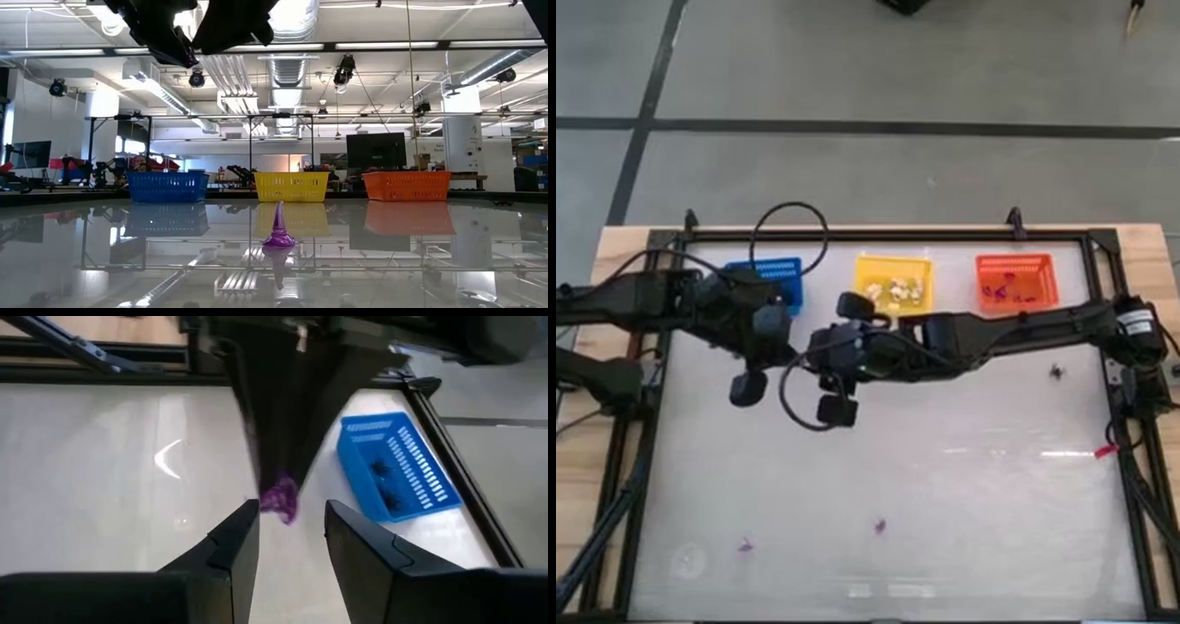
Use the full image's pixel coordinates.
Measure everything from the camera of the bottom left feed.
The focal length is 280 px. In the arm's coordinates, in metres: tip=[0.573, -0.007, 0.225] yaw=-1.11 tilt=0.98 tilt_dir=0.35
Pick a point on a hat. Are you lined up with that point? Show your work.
Hat: pixel (280, 500)
Where the gripper would land if lowered straight down: (248, 607)
Error right in the image: about -0.006 m (as if seen from straight overhead; perspective puts the point's pixel right of the landing spot)
Error up in the image: about 0.011 m
Image right, in the arm's axes = (cos(yaw), sin(yaw)) = (cos(-1.11), sin(-1.11)) = (0.445, -0.896)
Image up, in the arm's axes = (-sin(yaw), cos(yaw)) = (0.896, 0.445)
Move = error right * image right + error up * image up = -0.006 * (0.445, -0.896) + 0.011 * (0.896, 0.445) = (0.007, 0.010) m
Goal = tip + move = (0.573, -0.007) + (0.007, 0.010) = (0.580, 0.003) m
Length of the move = sqrt(0.007^2 + 0.010^2) = 0.012 m
Lined up (within 0.02 m)? 0.012 < 0.02, so yes
